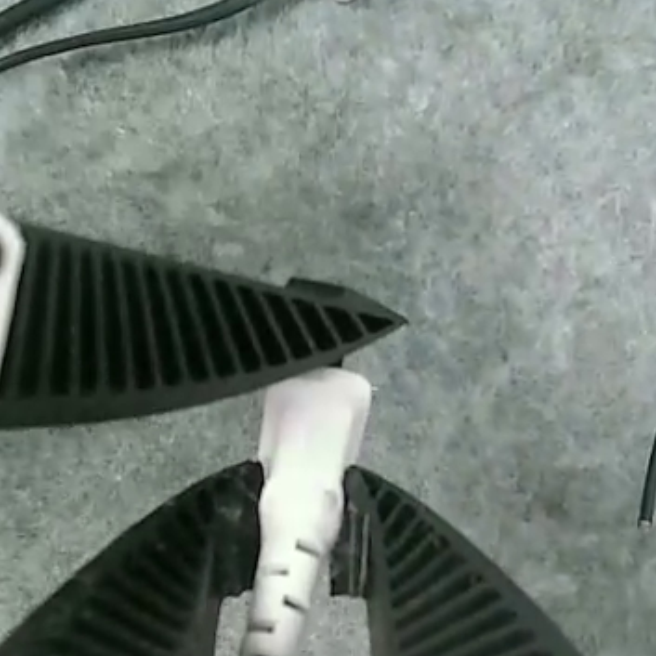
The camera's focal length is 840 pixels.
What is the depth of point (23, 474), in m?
0.223
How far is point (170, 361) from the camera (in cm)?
10.3
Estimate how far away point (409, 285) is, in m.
0.242
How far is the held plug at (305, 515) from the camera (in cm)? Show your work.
Actual size ≈ 1.2 cm
Opposite edges: (259, 508), (341, 521)
Size in the image = √((341 − 259)² + (521 − 508)²) = 83 px
Depth = focal length × actual size / size in the image = 840 × 1.2 / 83 = 12.1 cm
